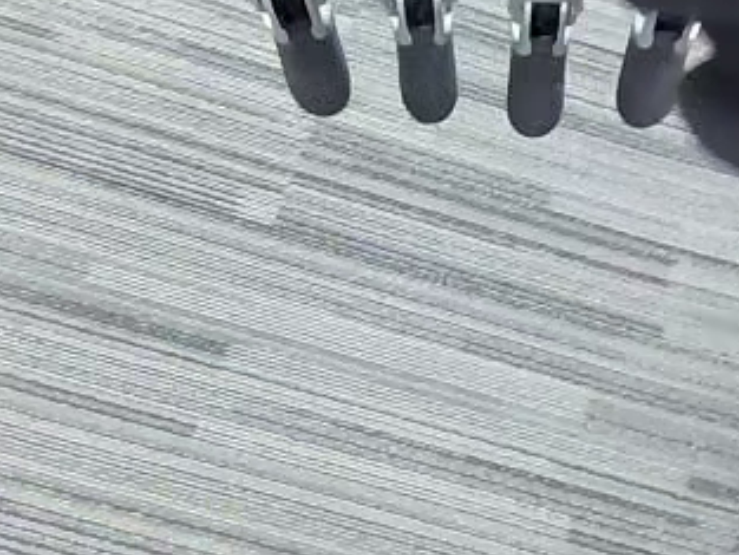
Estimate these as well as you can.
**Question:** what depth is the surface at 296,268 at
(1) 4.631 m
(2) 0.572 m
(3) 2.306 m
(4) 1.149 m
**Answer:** 2

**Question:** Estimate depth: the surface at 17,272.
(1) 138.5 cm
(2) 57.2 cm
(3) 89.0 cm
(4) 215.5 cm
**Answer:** 2

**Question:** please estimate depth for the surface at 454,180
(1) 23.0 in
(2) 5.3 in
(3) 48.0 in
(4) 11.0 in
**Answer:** 1

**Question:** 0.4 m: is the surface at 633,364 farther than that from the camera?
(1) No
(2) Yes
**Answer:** 2

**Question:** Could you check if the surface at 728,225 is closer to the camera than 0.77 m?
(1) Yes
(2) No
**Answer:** 1

